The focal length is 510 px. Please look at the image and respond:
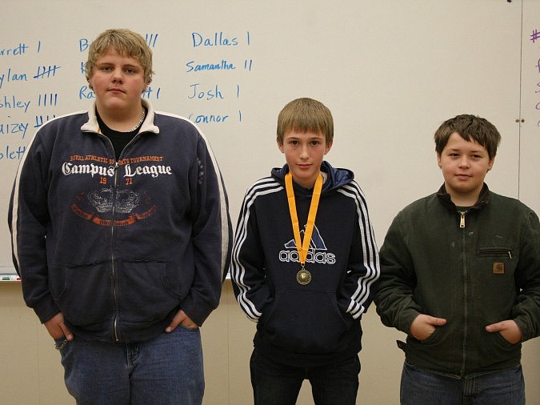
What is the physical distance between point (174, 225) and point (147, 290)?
0.70 feet

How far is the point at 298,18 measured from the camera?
2392mm

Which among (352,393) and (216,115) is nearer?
(352,393)

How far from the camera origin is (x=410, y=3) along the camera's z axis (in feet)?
7.78

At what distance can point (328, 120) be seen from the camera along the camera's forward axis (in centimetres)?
167

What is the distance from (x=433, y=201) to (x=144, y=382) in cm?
109

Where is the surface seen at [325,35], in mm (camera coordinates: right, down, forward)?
(262, -790, 2393)

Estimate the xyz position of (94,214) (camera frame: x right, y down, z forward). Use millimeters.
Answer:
(-529, 37, 1522)

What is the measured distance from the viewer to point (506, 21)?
92.7 inches

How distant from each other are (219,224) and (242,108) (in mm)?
936

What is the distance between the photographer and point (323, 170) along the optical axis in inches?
68.7

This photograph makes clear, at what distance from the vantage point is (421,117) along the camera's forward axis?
2.41m

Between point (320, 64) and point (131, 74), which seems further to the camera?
point (320, 64)

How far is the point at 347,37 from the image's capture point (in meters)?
2.39

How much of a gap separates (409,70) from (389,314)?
127 centimetres

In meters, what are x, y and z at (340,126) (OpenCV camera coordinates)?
(0.34, -0.36, 2.43)

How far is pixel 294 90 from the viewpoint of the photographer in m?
2.42

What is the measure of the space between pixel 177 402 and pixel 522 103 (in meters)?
2.01

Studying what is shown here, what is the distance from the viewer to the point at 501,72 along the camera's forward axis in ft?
7.80

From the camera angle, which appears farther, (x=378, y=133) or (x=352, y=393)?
(x=378, y=133)

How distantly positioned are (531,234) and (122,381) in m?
1.35
